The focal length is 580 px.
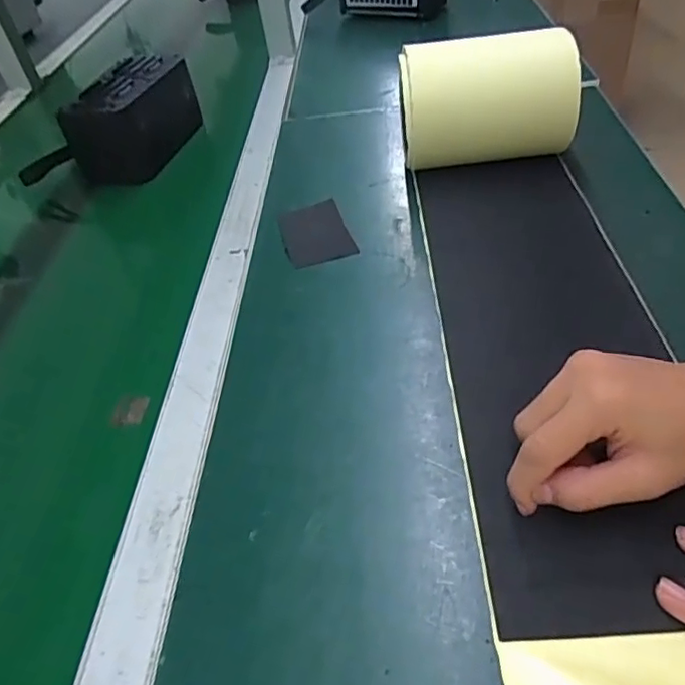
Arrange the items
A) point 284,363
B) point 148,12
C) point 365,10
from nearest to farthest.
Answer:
point 284,363, point 365,10, point 148,12

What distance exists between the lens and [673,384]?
302 mm

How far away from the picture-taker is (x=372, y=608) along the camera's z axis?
305mm

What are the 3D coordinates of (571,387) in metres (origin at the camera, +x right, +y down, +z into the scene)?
(0.122, 0.024, 0.309)

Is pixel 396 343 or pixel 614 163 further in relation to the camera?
pixel 614 163

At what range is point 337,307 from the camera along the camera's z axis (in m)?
0.484

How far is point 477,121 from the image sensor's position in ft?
1.857

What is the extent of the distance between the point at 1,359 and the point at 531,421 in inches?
22.08

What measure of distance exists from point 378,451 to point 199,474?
116mm

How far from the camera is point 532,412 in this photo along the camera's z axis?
1.059 ft

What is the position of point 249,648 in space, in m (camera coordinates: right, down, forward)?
(-0.048, 0.157, 0.300)

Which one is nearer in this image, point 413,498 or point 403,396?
point 413,498

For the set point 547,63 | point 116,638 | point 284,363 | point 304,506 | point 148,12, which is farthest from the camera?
point 148,12

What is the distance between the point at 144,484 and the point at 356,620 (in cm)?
16.4

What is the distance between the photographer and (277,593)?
318 mm

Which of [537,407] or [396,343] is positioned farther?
[396,343]

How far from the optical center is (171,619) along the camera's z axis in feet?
1.032

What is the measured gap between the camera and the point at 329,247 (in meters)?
0.539

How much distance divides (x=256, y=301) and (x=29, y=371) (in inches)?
12.40

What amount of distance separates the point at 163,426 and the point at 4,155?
773 millimetres

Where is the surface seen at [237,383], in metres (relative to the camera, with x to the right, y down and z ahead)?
(-0.077, 0.030, 0.432)

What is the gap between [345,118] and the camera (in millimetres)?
758

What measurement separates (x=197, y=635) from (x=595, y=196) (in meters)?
0.493
